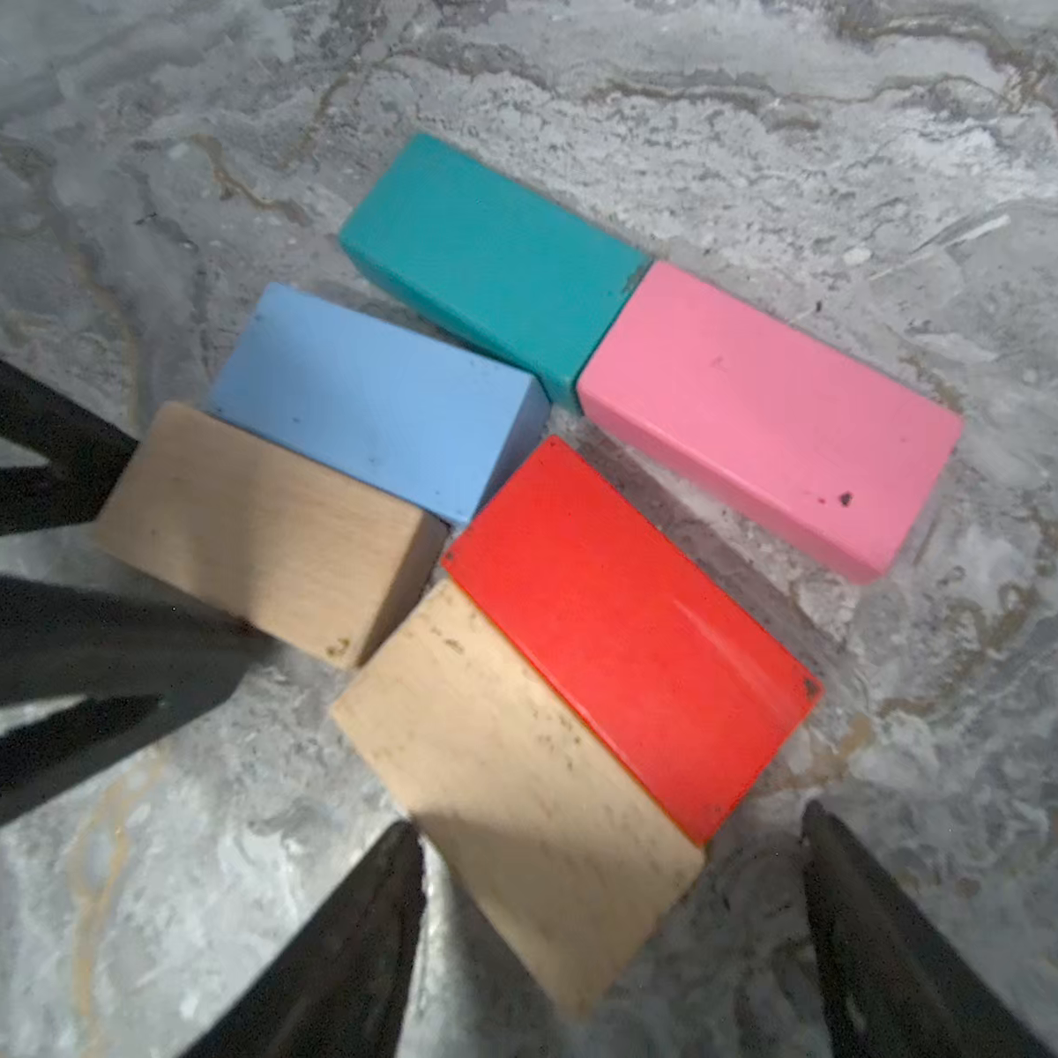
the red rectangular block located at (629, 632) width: 2.8 cm
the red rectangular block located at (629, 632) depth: 9.3 cm
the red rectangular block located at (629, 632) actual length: 5.7 cm
